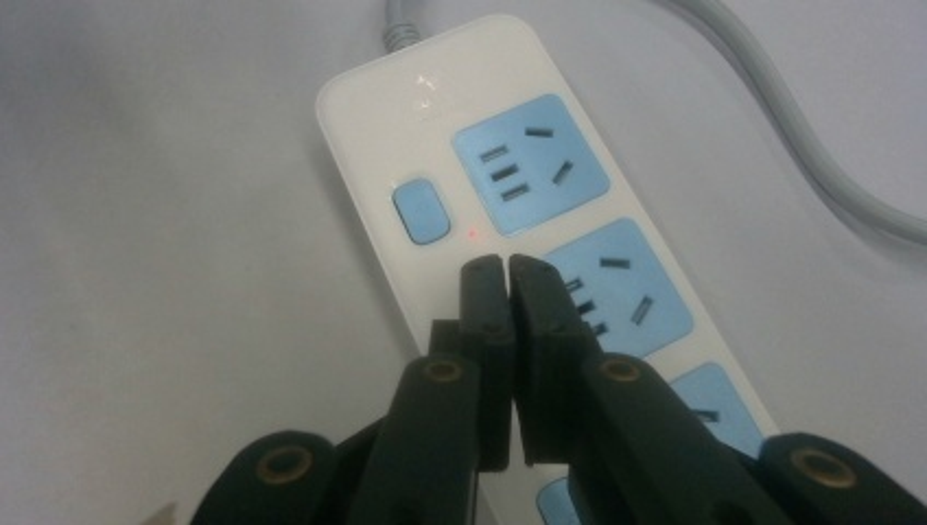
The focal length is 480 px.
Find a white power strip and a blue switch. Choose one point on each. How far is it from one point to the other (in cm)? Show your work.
White power strip: pixel (482, 171), depth ≈ 13.0 cm
Blue switch: pixel (423, 213), depth ≈ 12.8 cm
Gap in the image plane ≈ 2.0 cm
Depth gap = 13.0 - 12.8 = 0.2 cm
Straight-line distance = √(gap in the image plane² + depth gap²) = √(2.0² + 0.2²) = 2.0 cm
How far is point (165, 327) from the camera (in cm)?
14.8
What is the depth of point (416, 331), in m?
0.121
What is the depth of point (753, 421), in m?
0.114
